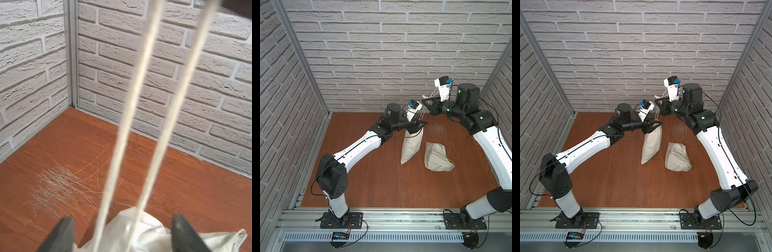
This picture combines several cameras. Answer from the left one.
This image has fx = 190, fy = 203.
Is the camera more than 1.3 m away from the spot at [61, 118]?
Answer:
no
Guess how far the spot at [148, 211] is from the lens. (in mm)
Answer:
Around 463 mm.
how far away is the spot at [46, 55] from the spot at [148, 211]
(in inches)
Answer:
Best guess: 19.1 in.
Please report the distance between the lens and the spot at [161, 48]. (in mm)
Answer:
Close to 537 mm.
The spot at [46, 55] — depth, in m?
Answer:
Looks like 0.554 m.
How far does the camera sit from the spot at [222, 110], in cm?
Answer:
56.3 cm from the camera.
